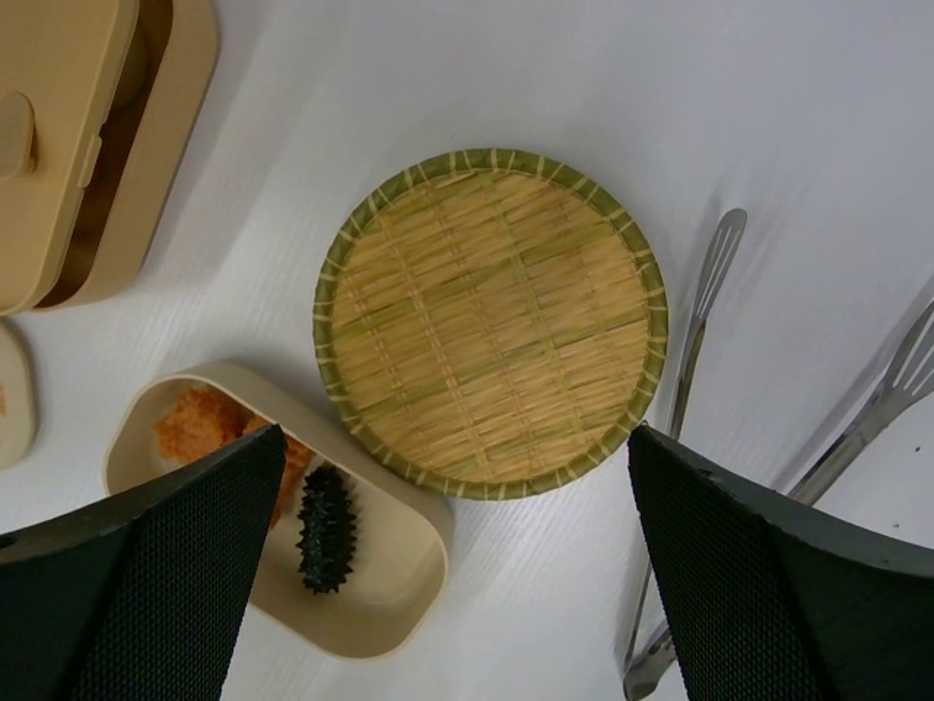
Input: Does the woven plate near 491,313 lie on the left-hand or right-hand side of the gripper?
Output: right
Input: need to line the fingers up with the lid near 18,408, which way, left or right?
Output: left
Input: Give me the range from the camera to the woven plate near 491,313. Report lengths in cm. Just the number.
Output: 29.9
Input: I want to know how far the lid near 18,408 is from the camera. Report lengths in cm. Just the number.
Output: 33.3
